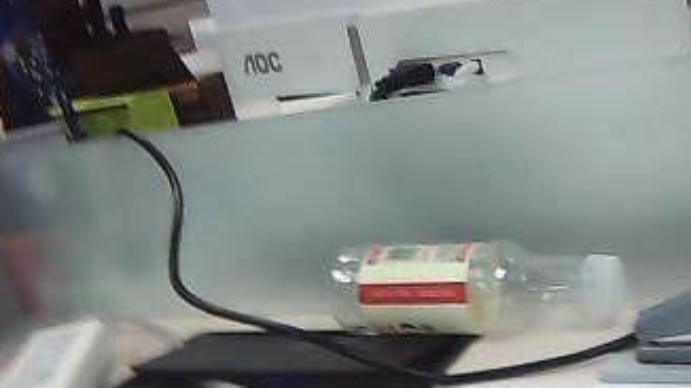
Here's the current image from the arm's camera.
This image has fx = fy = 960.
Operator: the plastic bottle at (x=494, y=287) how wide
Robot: Approx. 0.06 m
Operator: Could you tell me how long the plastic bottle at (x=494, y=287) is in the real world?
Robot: Approx. 0.21 m
